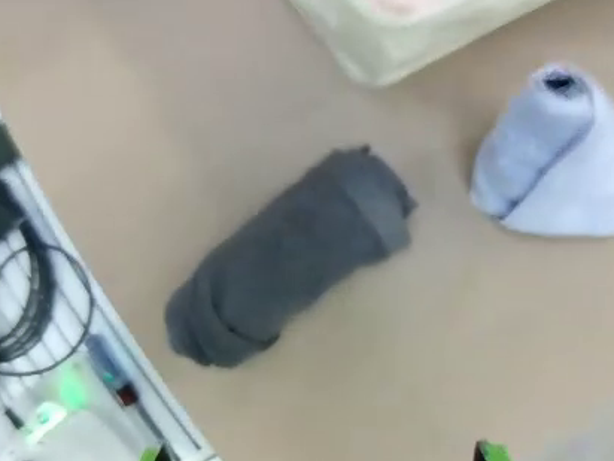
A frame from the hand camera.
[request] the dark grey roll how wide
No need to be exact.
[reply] My estimate is 7 cm.
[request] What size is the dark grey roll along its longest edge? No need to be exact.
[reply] Maybe 21 cm.
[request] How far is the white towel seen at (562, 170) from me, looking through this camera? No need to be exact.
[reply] Roughly 32 cm.
